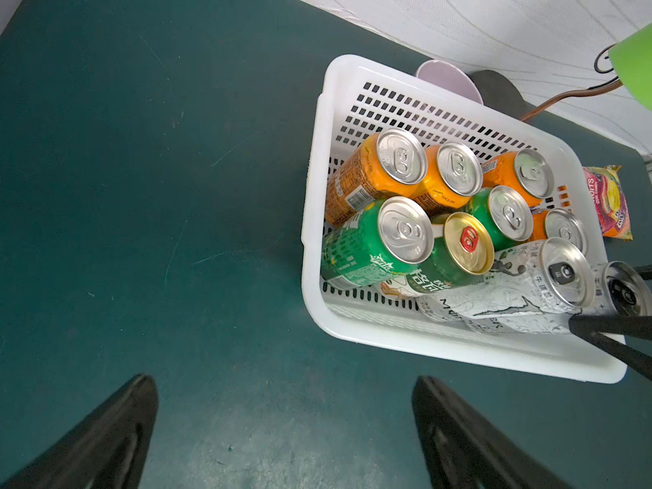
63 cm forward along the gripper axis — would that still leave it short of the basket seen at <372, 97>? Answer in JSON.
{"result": false}
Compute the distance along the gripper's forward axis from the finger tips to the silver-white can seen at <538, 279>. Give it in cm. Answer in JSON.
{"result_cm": 11.4}
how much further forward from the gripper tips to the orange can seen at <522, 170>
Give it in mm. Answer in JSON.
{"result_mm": 221}
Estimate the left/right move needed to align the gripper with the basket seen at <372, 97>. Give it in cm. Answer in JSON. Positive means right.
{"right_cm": 9.9}
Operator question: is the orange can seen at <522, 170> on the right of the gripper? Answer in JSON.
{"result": true}
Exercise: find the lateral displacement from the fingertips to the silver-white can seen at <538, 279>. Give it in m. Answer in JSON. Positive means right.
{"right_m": 0.197}
